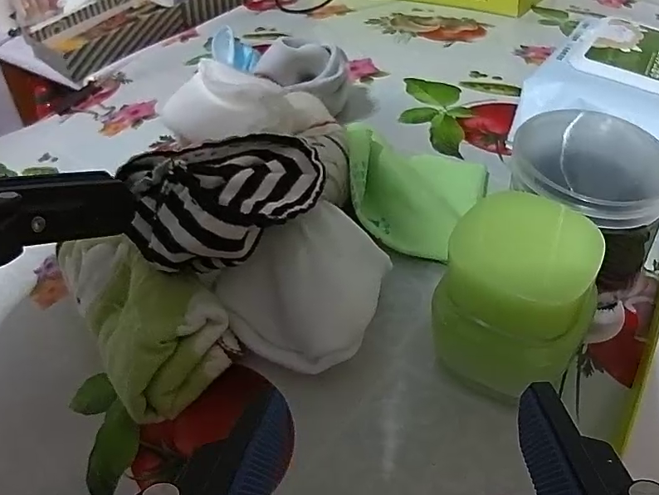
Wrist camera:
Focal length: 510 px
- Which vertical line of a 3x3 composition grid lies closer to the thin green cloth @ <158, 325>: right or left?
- Left.
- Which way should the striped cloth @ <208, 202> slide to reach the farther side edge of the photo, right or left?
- Right.
